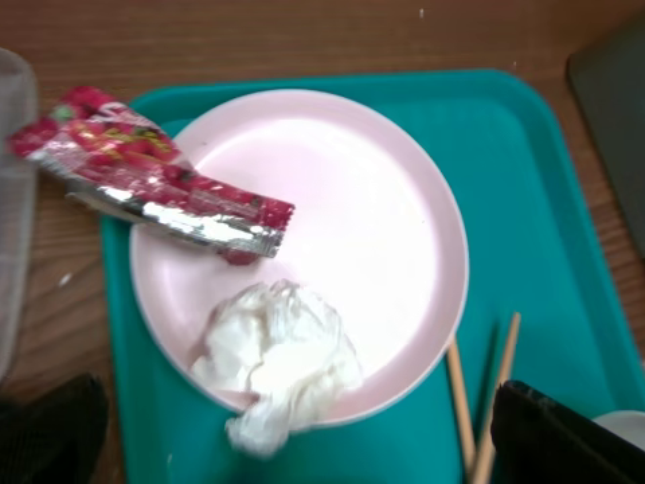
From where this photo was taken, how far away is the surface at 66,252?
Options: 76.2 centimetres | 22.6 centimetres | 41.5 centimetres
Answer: 22.6 centimetres
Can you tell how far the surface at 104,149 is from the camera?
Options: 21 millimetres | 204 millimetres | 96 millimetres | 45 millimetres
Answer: 204 millimetres
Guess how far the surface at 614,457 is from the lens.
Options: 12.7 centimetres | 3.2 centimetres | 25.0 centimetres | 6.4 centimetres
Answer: 6.4 centimetres
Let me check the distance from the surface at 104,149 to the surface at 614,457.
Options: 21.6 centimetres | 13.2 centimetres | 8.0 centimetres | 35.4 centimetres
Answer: 21.6 centimetres
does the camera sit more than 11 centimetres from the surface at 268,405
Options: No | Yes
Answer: Yes
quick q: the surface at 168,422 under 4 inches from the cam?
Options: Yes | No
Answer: No
